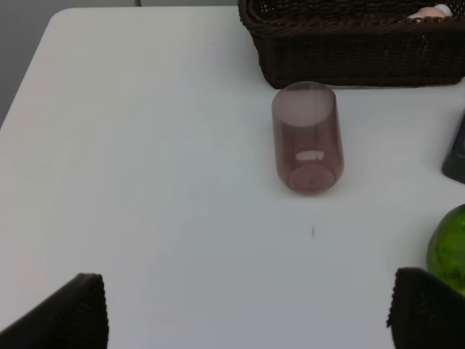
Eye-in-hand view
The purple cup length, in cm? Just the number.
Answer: 11.1
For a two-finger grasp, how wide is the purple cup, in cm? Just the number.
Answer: 6.1
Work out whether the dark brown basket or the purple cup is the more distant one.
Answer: dark brown basket
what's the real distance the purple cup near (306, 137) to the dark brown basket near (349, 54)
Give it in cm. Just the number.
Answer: 12.2
